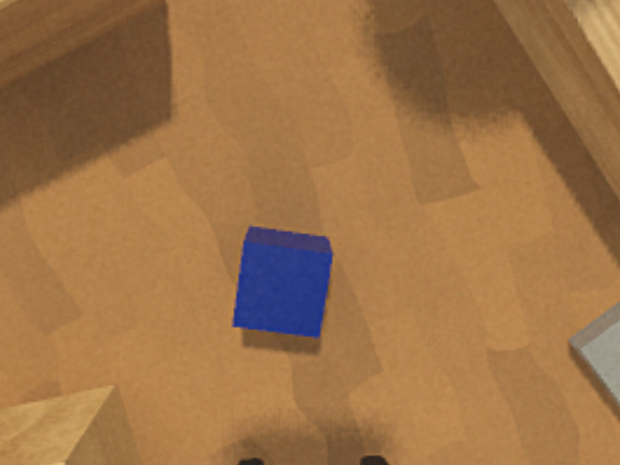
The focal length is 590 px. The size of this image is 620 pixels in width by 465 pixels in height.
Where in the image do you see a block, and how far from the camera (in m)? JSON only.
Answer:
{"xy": [281, 281], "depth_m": 0.141}

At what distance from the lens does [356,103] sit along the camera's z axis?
153mm

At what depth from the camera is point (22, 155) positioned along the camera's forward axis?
153 mm

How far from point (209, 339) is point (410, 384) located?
5.9 centimetres

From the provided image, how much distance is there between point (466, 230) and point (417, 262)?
1.6 cm

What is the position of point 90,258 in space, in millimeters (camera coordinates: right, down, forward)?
(-59, 7, 159)

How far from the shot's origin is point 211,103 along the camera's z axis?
152 mm

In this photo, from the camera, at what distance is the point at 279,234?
15.3 cm

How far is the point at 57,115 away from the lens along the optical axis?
0.498 ft

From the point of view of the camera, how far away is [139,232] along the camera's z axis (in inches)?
6.23

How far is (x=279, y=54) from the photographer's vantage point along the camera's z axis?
150mm

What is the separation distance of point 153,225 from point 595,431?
0.466ft

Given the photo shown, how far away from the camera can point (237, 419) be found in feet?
0.556

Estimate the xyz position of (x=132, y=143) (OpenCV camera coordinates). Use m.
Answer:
(-0.046, -0.023, 0.154)
